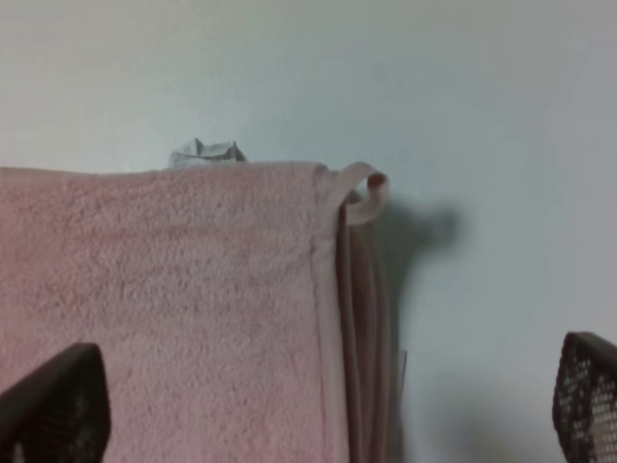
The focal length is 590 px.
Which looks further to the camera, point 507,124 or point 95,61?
point 95,61

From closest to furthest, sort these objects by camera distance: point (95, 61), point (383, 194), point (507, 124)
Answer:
1. point (383, 194)
2. point (507, 124)
3. point (95, 61)

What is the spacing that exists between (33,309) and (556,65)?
0.742ft

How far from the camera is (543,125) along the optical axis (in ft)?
0.737

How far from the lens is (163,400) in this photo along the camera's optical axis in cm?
23.4

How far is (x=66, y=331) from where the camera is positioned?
0.240 m

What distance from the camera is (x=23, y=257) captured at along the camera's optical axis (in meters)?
0.241

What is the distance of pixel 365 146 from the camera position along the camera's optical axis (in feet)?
0.802

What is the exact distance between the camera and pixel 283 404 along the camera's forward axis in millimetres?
218

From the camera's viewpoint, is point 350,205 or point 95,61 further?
point 95,61

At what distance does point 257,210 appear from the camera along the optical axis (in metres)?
0.217

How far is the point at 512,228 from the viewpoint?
8.79 inches

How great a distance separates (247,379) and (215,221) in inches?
2.43

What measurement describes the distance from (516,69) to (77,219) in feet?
0.601

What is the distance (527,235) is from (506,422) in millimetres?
68

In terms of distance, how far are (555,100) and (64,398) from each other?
200mm

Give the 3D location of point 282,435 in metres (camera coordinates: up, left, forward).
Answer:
(-0.075, 0.010, 0.217)

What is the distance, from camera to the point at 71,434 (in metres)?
0.096

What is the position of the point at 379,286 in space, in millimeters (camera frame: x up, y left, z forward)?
(-21, -28, 230)

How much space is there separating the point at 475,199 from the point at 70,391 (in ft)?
0.565

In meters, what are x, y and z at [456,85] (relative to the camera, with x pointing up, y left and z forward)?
(0.059, -0.059, 0.238)

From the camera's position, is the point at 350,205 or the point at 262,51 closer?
the point at 350,205

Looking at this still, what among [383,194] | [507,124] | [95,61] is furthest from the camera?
[95,61]
